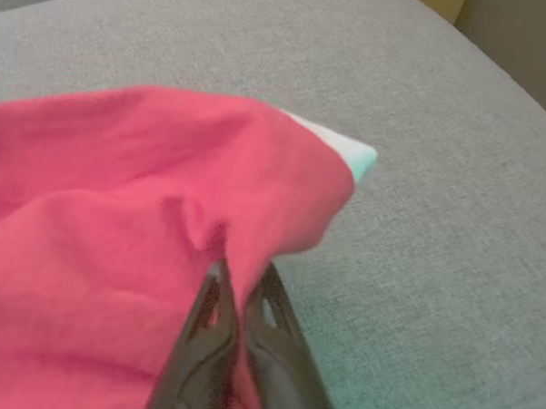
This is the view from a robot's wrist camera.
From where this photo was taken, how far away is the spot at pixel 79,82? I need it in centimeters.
24.3 centimeters.
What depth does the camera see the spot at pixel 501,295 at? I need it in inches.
7.2 inches.
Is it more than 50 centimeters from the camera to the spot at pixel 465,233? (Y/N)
N.
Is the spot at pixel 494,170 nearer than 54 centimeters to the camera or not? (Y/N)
Y.
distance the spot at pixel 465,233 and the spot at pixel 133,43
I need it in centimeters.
21.5 centimeters.
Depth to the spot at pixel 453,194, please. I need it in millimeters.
214 millimeters.
